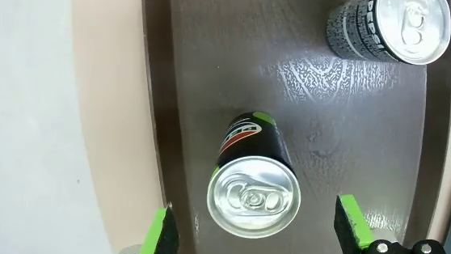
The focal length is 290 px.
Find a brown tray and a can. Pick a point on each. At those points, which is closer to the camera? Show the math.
Brown tray: pixel (236, 13), depth ~ 24.0 cm
Can: pixel (254, 189), depth ~ 15.7 cm
Depths: 15.7 < 24.0
Closer: can
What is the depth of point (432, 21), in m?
0.127
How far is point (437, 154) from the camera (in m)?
0.253
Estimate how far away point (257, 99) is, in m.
0.260
